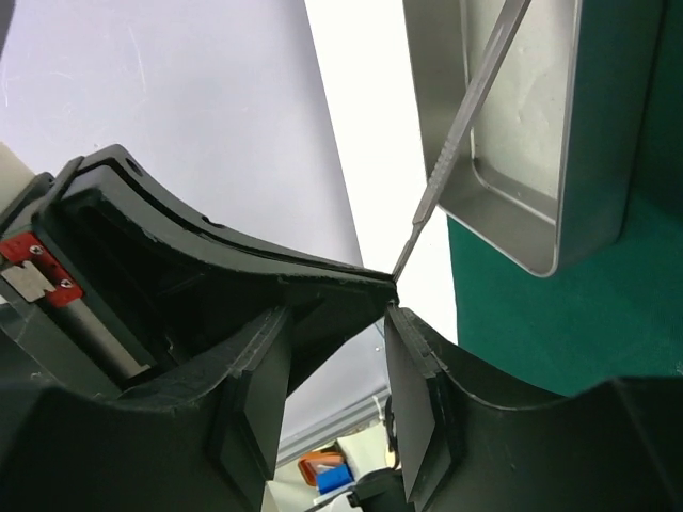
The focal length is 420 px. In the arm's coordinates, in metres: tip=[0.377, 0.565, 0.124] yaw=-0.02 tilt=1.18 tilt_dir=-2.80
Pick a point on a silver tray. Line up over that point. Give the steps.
Silver tray: at (537, 184)
Spot straight below the gripper: (572, 204)
Offset right in the image ~ -0.017 m
Offset up in the image ~ -0.010 m, after correcting for the viewing angle (in raw pixels, the point is above the landing spot)
Image right, in the arm's axes = (cos(yaw), sin(yaw)) = (cos(-0.02), sin(-0.02)) = (1.000, -0.020)
Image up, in the arm's axes = (-sin(yaw), cos(yaw)) = (0.020, 1.000)
Move = offset right * image right + offset up * image up = -0.017 * (1.000, -0.020) + (-0.010) * (0.020, 1.000) = (-0.017, -0.010) m
New position = tip + move = (0.377, 0.565) + (-0.017, -0.010) = (0.360, 0.555) m
Length of the move = sqrt((-0.017)**2 + (-0.010)**2) = 0.01972 m
Lined up before moving (within 0.02 m)? 0.01972 < 0.02, so yes
